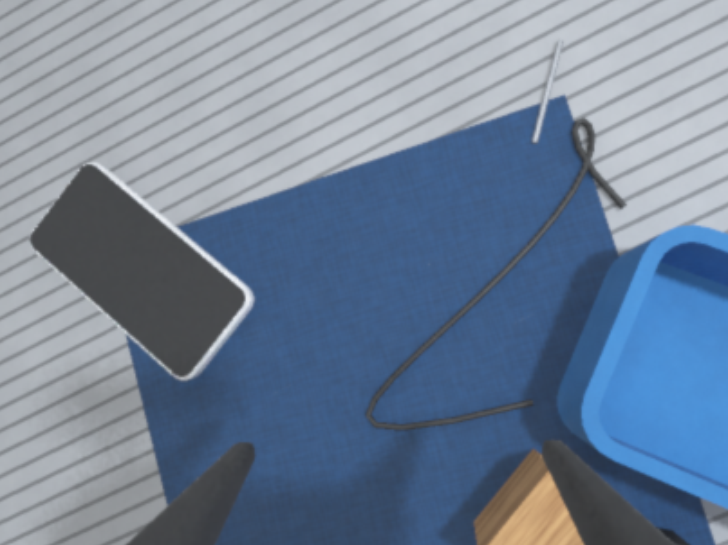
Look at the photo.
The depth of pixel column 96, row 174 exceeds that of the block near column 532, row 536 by 12.7 centimetres.
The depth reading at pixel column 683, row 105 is 23.6 centimetres.
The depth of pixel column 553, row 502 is 17.3 centimetres.
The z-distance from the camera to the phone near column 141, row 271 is 27.9 centimetres.
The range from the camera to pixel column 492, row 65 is 26.5 centimetres.
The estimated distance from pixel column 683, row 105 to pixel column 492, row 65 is 11.4 centimetres.
